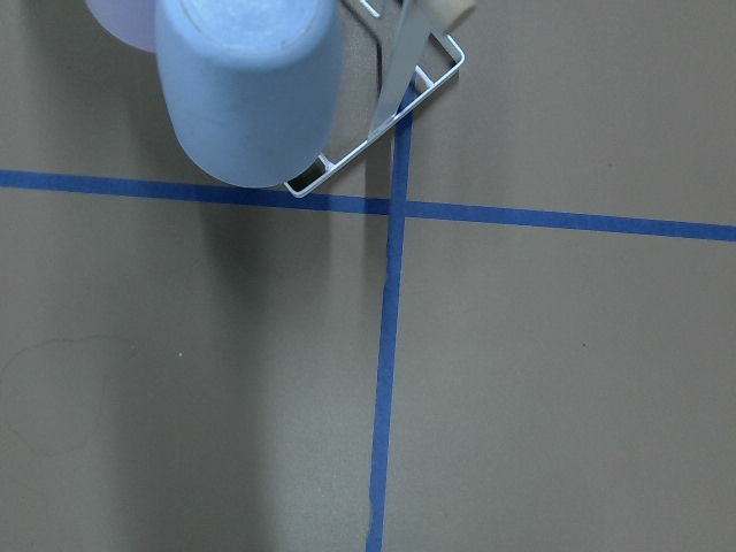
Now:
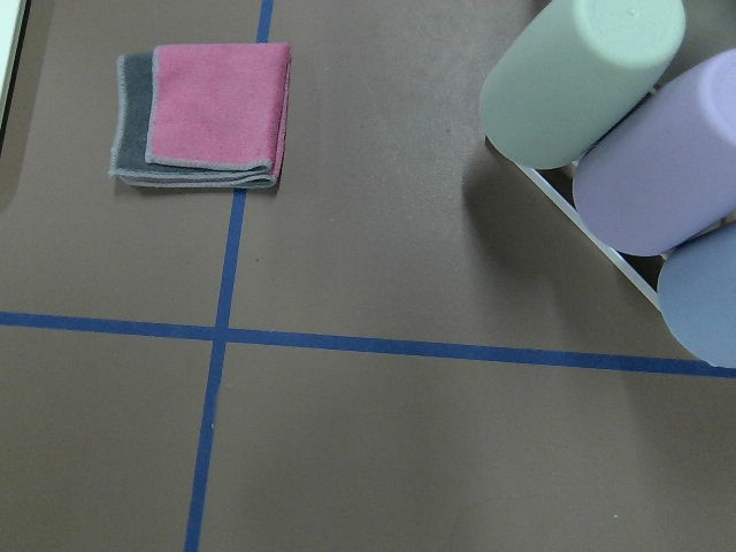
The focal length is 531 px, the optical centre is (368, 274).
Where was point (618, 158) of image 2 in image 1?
out of view
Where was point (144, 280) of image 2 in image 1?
out of view
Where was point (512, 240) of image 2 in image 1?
[81, 46]
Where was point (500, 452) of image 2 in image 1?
[58, 290]
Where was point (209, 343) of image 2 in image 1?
out of view
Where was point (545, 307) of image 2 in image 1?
[117, 128]
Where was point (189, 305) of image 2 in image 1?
out of view
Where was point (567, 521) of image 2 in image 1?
[129, 360]
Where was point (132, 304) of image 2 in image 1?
out of view
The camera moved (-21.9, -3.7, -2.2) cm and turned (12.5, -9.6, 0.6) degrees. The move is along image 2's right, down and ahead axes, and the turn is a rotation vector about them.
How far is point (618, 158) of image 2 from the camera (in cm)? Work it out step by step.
In image 1: out of view, so can't triangulate
Depth by eye ≈ 27.6 cm
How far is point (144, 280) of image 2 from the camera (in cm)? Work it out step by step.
In image 1: out of view, so can't triangulate
Depth by eye ≈ 40.3 cm
